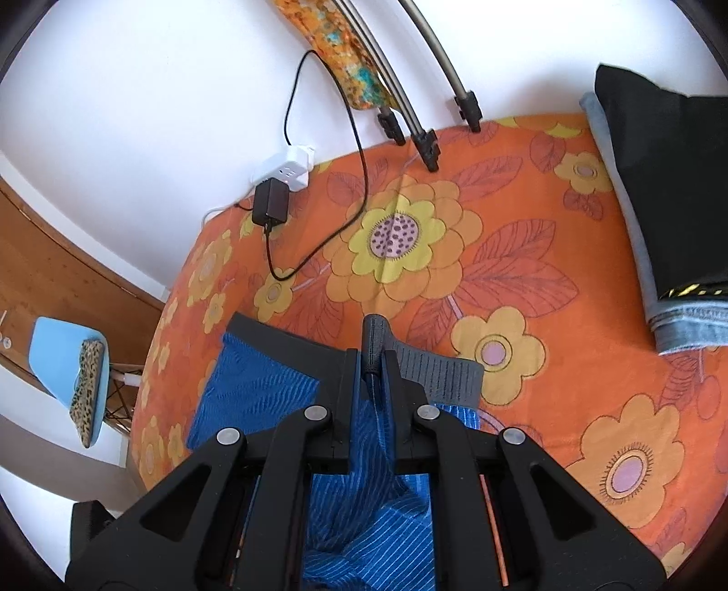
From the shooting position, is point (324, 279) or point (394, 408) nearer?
point (394, 408)

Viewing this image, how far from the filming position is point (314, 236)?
0.335 metres

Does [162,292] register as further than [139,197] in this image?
Yes

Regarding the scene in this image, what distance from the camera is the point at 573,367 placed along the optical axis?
140 millimetres

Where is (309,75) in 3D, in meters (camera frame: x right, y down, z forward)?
(-0.073, -0.276, 0.281)

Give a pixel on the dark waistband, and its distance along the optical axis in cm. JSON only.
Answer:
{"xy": [437, 371], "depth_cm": 16.1}

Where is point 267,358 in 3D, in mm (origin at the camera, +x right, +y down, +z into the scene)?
(-101, 73, 268)

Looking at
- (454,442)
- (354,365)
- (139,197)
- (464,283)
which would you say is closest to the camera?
(454,442)

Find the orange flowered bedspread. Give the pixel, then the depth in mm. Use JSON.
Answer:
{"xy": [523, 255], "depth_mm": 194}

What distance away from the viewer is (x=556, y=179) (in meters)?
0.207

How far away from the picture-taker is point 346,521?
0.487 feet

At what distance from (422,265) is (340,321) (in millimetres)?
88

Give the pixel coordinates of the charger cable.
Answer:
[324,242]

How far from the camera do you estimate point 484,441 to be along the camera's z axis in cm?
7.0

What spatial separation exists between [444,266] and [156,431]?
535 mm

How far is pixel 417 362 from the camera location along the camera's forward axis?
0.543 ft

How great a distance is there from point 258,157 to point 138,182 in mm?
461

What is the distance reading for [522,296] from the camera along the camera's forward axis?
0.181 metres

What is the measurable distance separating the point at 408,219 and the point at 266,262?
20.5 centimetres

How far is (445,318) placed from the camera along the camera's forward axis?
0.204 meters
